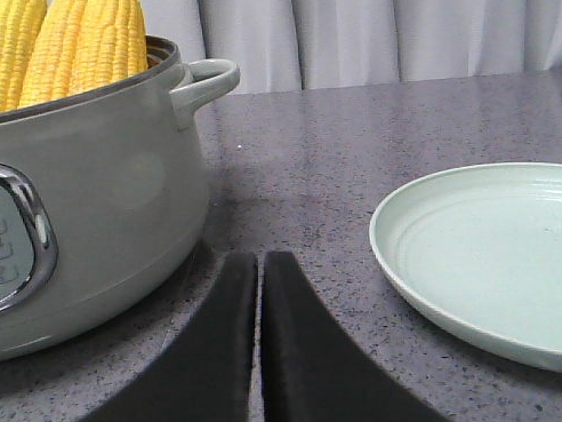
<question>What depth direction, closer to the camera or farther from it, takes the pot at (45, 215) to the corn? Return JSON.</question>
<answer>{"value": "farther"}</answer>
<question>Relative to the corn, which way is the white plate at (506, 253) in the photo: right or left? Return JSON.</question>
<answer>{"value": "right"}</answer>
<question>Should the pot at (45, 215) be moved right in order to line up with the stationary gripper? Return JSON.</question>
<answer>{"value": true}</answer>
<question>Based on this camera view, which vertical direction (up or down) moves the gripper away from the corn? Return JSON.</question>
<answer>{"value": "down"}</answer>
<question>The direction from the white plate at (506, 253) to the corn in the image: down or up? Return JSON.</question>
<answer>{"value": "up"}</answer>
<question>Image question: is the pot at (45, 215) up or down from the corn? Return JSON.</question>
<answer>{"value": "down"}</answer>
